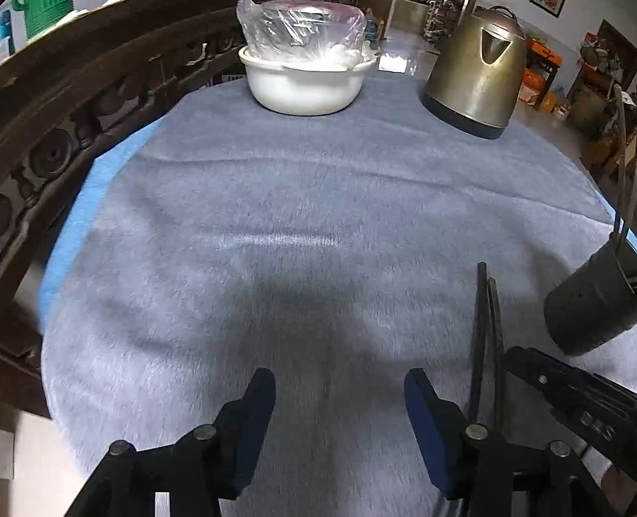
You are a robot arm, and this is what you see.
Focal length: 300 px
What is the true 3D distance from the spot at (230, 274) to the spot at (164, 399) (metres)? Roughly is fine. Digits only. 0.10
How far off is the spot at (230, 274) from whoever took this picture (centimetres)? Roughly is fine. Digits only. 22
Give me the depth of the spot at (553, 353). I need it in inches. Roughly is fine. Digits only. 8
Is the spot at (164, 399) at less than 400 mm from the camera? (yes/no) yes
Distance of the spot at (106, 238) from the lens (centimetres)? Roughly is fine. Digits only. 23
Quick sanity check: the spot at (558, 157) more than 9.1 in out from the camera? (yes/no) yes
